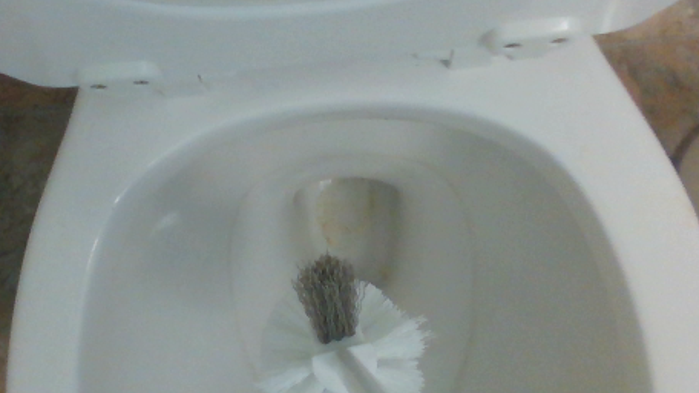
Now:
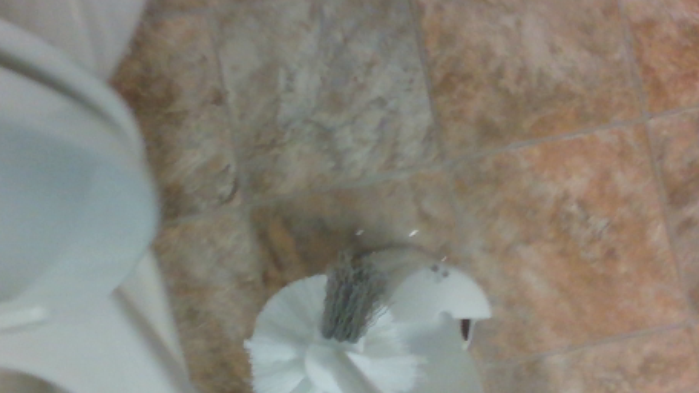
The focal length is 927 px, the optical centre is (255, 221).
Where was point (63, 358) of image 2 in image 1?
[542, 105]
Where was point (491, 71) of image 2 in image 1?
out of view
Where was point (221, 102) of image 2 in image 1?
out of view
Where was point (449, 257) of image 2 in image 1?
out of view
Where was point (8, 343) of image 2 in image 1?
[478, 82]
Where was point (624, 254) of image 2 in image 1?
out of view
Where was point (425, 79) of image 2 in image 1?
out of view
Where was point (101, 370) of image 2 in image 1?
[587, 124]
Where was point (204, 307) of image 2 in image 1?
hidden
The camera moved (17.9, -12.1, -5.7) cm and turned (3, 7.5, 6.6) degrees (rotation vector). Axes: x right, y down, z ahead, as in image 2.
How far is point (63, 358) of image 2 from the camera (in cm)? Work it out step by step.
Match in image 1: (542, 105)
Lens distortion: small
Without the rotation = (542, 105) rotated by (-3, -7.5, -6.6) degrees = (401, 133)
Disparity in x = 401 - 63 = 338 px
Pixels from centre = 401 - 255 = 146 px
Depth = (focal length * move right - pixels from centre * move ahead) / disparity = (927 * 17.9 - 146 * (-5.7)) / 338 = (16593.3 - (-832.2)) / 338 = 17425.5 / 338 = 51.6 cm
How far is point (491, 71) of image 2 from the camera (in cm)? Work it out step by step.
Match in image 1: out of view, so can't triangulate
Depth by eye: about 91.5 cm
